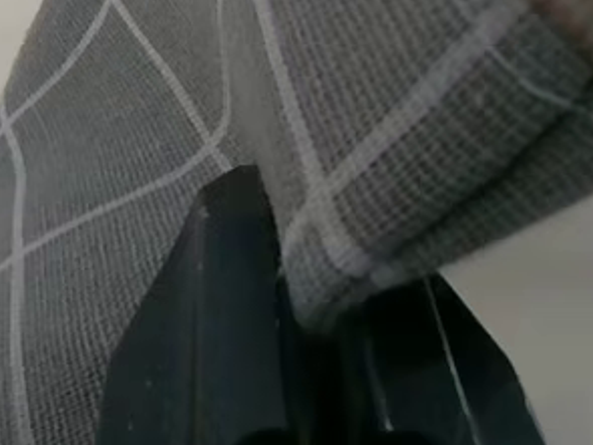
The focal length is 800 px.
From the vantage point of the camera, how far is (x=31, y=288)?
0.353ft

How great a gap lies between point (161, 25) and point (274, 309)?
0.246 feet

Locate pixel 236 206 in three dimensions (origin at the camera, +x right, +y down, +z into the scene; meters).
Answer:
(-0.006, -0.002, 0.074)

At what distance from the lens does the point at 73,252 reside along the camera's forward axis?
0.110 m

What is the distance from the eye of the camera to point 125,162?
117 millimetres

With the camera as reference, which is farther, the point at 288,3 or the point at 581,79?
the point at 288,3

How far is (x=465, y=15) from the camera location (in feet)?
0.198

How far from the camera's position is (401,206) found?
0.208 ft

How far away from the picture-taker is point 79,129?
13.1 centimetres

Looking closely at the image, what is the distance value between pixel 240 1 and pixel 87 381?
47 mm

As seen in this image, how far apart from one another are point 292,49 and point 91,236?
0.155 feet

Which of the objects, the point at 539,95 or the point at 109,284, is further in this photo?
the point at 109,284

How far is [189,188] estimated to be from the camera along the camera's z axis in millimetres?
104

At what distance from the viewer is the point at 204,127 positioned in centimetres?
10.7

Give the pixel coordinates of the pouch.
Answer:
(246,119)

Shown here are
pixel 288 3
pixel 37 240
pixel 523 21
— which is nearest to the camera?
pixel 523 21

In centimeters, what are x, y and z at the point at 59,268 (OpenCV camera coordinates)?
(-3.3, 0.6, 10.8)
